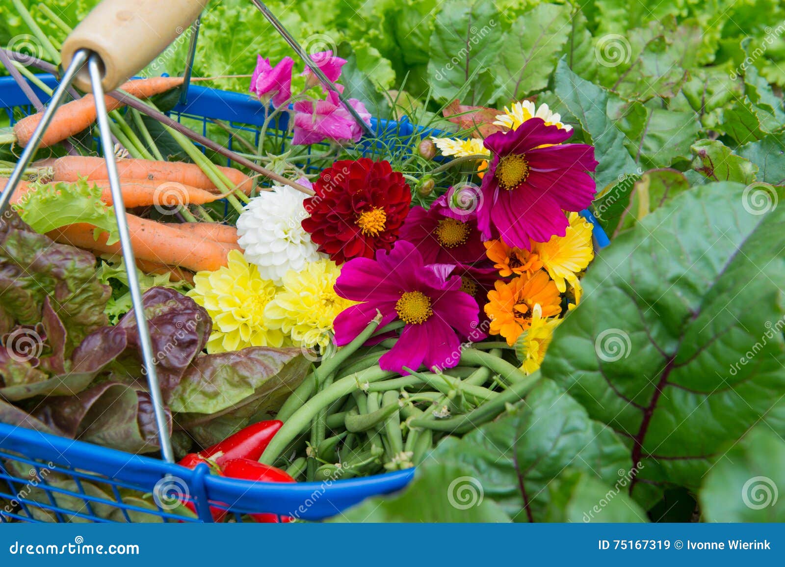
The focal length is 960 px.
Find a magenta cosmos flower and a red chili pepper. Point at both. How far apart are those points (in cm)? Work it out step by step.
Magenta cosmos flower: pixel (409, 306), depth ≈ 60.1 cm
Red chili pepper: pixel (244, 442), depth ≈ 55.7 cm
Offset in the image plane ≈ 12.4 cm
Depth offset = 60.1 - 55.7 = 4.4 cm
Straight-line distance = √(offset in the image plane² + depth offset²) = √(12.4² + 4.4²) = 13.2 cm
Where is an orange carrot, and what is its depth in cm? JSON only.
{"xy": [144, 171], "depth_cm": 68.1}
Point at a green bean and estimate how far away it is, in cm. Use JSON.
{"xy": [316, 406], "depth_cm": 56.2}
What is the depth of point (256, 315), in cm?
61.2
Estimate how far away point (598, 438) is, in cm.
45.5
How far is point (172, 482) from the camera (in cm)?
45.4
